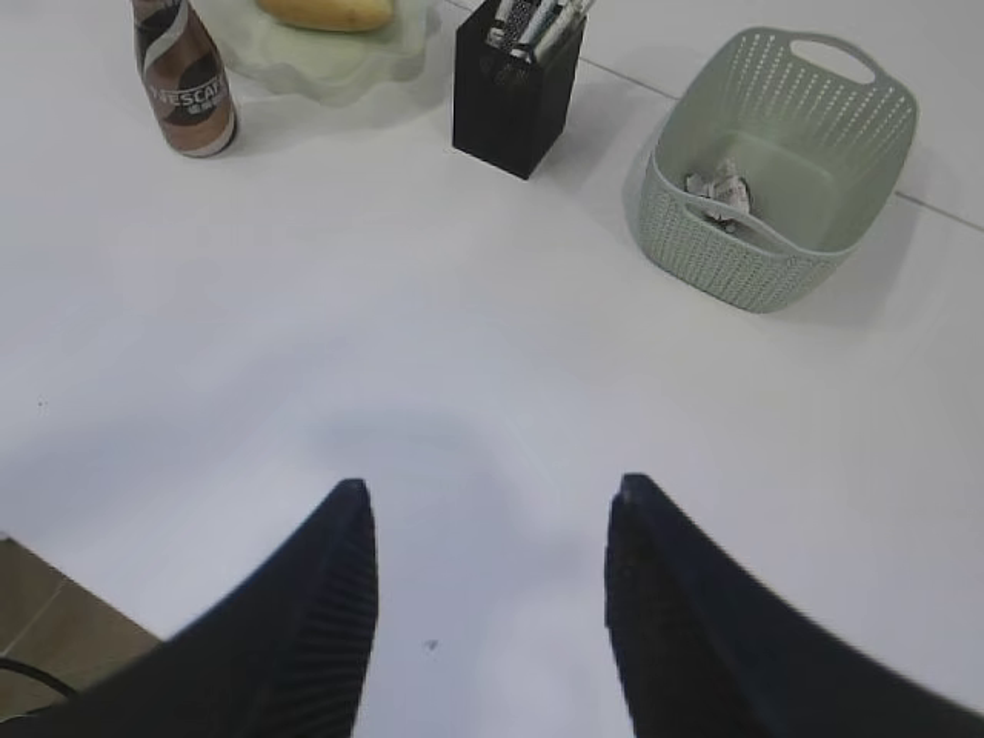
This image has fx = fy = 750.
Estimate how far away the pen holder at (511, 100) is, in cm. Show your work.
Physical size ≈ 9.3 cm
Edge pixels: (455, 78), (568, 101)
Size in the image = √((568 − 455)² + (101 − 78)²) = 115 px
Depth = focal length × physical size / size in the image = 750 × 9.3 / 115 = 60.7 cm
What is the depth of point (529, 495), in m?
0.47
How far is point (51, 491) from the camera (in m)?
0.45
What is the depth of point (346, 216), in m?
0.57
